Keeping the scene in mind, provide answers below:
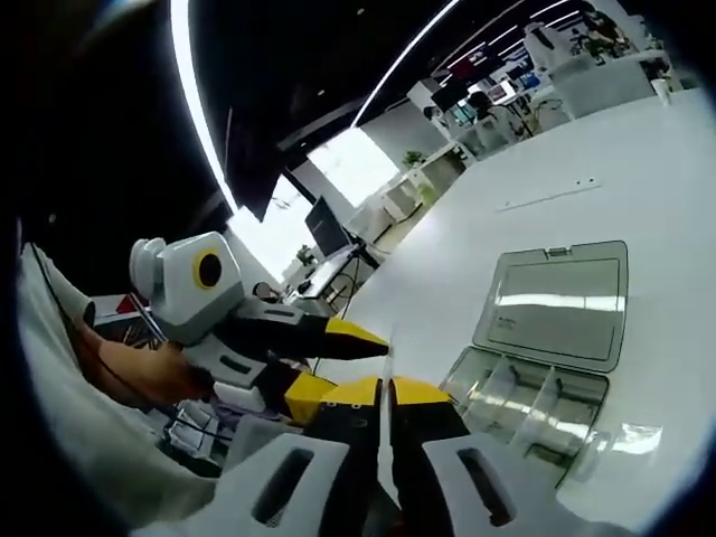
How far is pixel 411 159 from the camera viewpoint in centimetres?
385.9

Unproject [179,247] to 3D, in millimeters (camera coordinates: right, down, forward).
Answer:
(-126, -15, 112)

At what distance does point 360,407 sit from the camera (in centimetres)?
7.7

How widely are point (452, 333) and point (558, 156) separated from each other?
60.8 centimetres

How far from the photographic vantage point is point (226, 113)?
1880 millimetres

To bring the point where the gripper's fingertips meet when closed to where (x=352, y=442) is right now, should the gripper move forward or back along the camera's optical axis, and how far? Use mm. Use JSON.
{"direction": "back", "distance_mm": 71}

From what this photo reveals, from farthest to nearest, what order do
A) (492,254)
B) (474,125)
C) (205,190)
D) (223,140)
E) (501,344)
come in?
(205,190), (223,140), (474,125), (492,254), (501,344)

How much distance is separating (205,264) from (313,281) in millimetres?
999

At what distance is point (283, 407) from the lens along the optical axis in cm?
11.0

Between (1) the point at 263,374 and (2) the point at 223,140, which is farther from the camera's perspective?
(2) the point at 223,140

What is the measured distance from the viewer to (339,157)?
4.455 metres

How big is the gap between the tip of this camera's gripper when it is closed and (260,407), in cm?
8.4

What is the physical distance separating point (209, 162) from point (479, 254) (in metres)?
2.571

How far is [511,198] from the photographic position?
52.1 centimetres

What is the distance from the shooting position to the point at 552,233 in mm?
316

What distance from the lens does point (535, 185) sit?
0.471 m

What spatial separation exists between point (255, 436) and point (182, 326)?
0.220 m

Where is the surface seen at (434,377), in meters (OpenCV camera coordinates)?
(0.081, 0.146, 0.295)

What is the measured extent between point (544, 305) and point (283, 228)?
416.0 centimetres

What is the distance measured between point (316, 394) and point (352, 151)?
16.877ft

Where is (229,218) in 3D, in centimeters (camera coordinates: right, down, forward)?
(-263.5, -95.8, 359.1)

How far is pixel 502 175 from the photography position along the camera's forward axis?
0.697m

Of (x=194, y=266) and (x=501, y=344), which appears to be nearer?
(x=194, y=266)

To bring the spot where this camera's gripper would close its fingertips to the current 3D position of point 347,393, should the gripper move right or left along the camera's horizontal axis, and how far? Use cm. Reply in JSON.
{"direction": "left", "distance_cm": 2.3}

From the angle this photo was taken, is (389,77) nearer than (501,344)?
No

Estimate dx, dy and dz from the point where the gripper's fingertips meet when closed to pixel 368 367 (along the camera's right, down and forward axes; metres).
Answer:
(-0.025, 0.129, 0.301)

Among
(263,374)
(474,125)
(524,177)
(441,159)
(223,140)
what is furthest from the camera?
(441,159)
